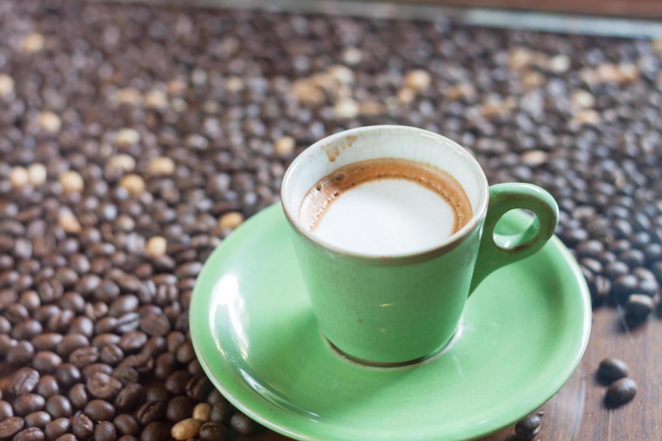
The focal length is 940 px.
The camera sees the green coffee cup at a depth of 28.5 centimeters.
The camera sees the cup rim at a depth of 27.7 centimeters.
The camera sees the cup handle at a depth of 31.2 centimeters.
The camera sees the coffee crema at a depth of 31.4 centimeters.
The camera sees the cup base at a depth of 31.7 centimeters.
